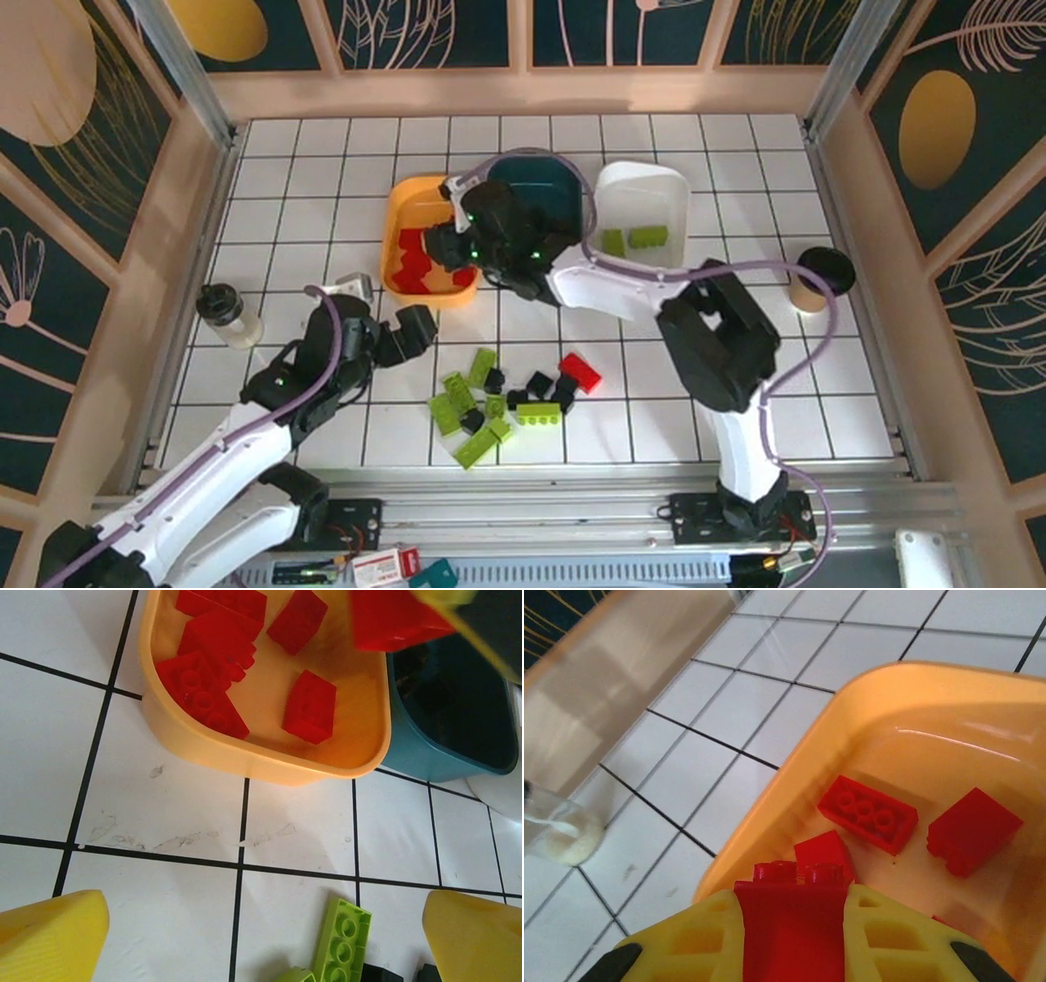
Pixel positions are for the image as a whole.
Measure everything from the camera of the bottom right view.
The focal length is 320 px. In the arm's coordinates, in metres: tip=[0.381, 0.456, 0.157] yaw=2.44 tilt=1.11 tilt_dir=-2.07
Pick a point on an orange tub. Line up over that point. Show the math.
Orange tub: pixel (793, 754)
Where the gripper would land: (791, 908)
Error right in the image ≈ -0.024 m
Error up in the image ≈ 0.121 m
Image right, in the arm's axes = (cos(yaw), sin(yaw)) = (cos(2.44), sin(2.44)) = (-0.764, 0.645)
Image up, in the arm's axes = (-sin(yaw), cos(yaw)) = (-0.645, -0.764)
Move = error right * image right + error up * image up = -0.024 * (-0.764, 0.645) + 0.121 * (-0.645, -0.764) = (-0.060, -0.108) m
Target = tip + move = (0.381, 0.456) + (-0.060, -0.108) = (0.321, 0.348) m
Length of the move = sqrt((-0.060)^2 + (-0.108)^2) = 0.124 m
Already lined up (within 0.02 m)? 0.124 >= 0.02, so no
